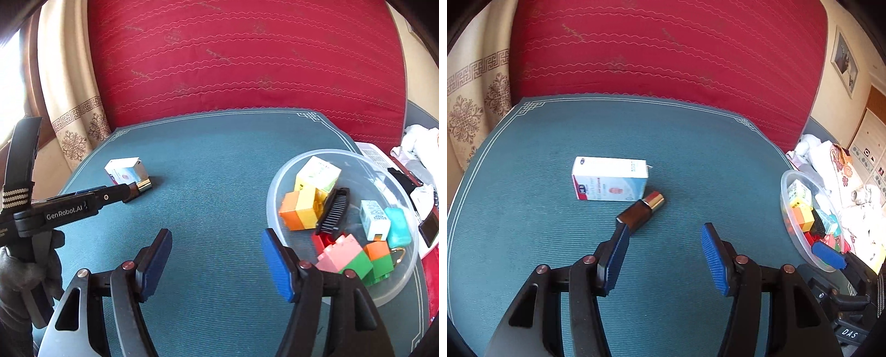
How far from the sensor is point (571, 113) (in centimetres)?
30.2

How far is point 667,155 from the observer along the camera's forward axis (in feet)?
0.871

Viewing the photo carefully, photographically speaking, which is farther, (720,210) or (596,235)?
(720,210)

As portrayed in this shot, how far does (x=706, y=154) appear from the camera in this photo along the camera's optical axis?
0.298 m

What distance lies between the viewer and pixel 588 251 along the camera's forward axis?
140 mm

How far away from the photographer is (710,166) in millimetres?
275

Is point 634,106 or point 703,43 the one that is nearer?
point 634,106

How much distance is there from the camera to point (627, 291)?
0.126m

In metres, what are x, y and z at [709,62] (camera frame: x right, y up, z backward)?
(0.164, 0.428, -0.466)

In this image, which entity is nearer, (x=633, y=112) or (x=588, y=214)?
(x=588, y=214)

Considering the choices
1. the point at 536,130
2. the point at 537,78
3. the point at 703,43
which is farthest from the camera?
the point at 703,43

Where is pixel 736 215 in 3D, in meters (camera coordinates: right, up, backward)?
(0.102, -0.044, -0.215)

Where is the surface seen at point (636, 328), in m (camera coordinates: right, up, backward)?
(-0.023, -0.123, -0.103)

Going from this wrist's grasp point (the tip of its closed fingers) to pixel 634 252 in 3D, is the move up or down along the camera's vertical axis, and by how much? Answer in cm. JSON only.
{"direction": "down", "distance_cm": 3.2}

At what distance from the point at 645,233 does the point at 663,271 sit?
4.4cm

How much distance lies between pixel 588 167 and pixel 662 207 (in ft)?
0.314

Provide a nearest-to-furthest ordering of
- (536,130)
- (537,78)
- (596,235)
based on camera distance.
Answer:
1. (596,235)
2. (536,130)
3. (537,78)

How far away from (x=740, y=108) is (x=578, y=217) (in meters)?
0.727

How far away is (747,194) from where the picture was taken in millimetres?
250

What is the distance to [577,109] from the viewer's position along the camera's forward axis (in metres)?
0.317

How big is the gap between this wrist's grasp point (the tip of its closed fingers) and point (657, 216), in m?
0.057

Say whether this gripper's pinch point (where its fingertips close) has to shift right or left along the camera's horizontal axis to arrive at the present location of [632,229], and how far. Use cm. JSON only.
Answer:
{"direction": "left", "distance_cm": 3.0}

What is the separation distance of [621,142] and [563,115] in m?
0.165

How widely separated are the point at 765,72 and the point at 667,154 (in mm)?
681

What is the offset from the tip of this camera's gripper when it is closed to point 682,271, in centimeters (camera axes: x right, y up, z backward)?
(1.9, -5.2, -1.9)

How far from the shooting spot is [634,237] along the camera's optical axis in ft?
0.538

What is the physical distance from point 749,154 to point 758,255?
9.61 inches
